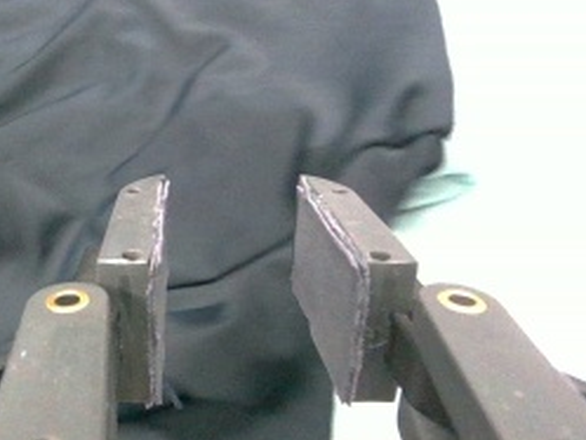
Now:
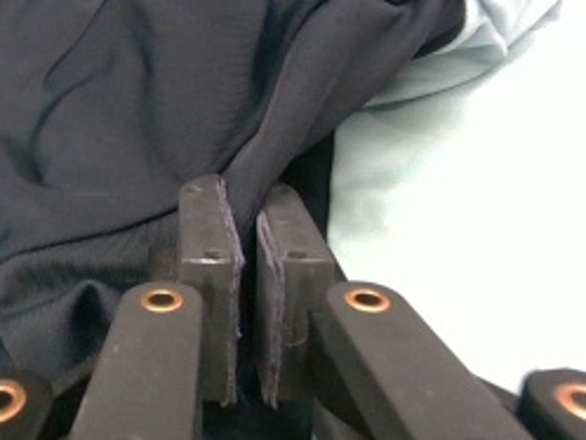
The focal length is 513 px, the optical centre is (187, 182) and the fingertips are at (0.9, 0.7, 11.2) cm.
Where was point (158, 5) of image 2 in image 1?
[208, 132]
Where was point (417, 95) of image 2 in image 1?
[416, 206]
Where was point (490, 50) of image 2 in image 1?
[463, 176]
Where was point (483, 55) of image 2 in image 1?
[460, 178]
